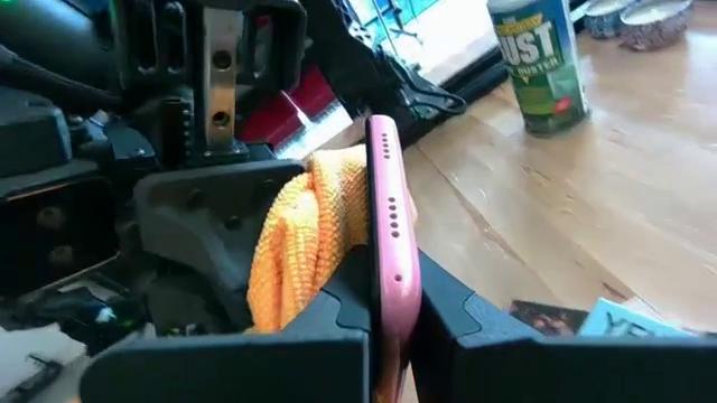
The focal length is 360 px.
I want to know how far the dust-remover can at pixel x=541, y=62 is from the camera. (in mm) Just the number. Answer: 348
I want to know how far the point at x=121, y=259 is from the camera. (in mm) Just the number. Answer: 142
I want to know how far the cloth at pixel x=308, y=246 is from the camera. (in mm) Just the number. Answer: 97
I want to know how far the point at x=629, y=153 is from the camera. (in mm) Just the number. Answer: 337
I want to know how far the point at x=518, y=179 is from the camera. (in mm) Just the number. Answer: 388
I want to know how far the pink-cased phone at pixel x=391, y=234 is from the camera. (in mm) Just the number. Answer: 84
